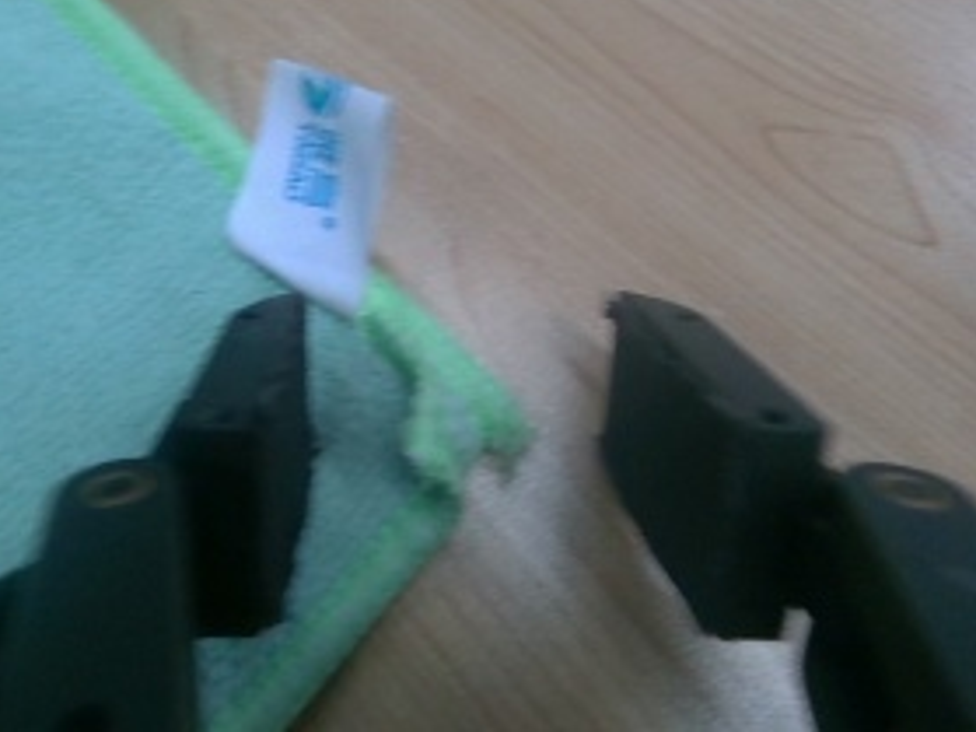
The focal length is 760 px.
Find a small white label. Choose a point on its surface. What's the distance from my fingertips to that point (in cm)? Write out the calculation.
Where the fingertips would meet: at (454, 355), depth ~ 11.2 cm
Small white label: at (313, 183), depth ~ 9.9 cm
Forward = object depth - fingertip depth = 9.9 - 11.2 = -1.3 cm
Right of the fingertips ~ -1.9 cm
Down from the fingertips ~ -2.3 cm
Total distance = sqrt(forward**2 + right**2 + down**2) = sqrt((-1.3)**2 + (-1.9)**2 + (-2.3)**2) = 3.3 cm
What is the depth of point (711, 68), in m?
0.131
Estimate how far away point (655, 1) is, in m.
0.137
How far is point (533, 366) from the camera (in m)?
0.113
